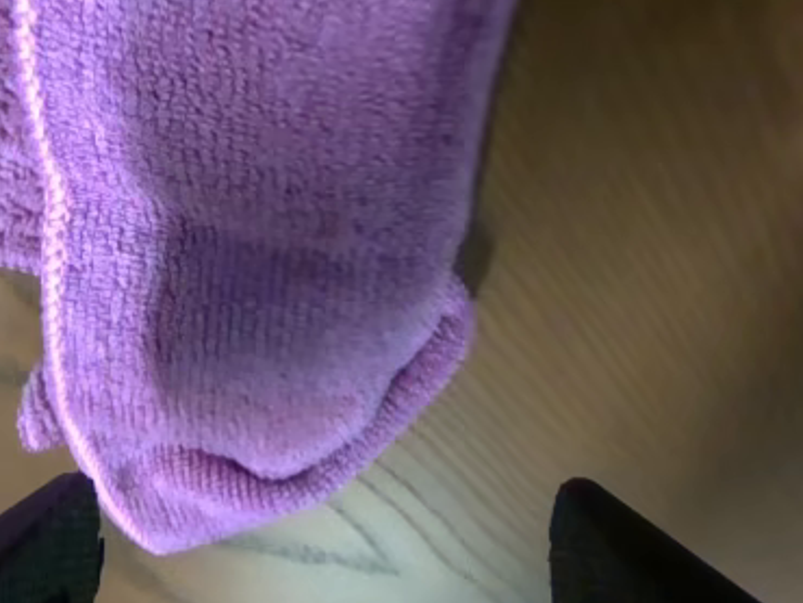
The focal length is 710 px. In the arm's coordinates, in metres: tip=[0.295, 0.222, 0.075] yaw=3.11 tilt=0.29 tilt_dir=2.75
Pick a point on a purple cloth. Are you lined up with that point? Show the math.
Purple cloth: pixel (124, 90)
Going straight down, the gripper lands at: (239, 294)
Error right in the image ≈ -0.017 m
Error up in the image ≈ 0.042 m
Image right, in the arm's axes = (cos(yaw), sin(yaw)) = (cos(3.11), sin(3.11)) = (-1.000, 0.032)
Image up, in the arm's axes = (-sin(yaw), cos(yaw)) = (-0.032, -1.000)
Move = error right × image right + error up × image up = -0.017 × (-1.000, 0.032) + 0.042 × (-0.032, -1.000) = (0.016, -0.043) m
Target = tip + move = (0.295, 0.222) + (0.016, -0.043) = (0.311, 0.179) m
Length of the move = √(0.016² + (-0.043)²) = 0.046 m
Lined up (within 0.02 m)? 0.046 ≥ 0.02, so no
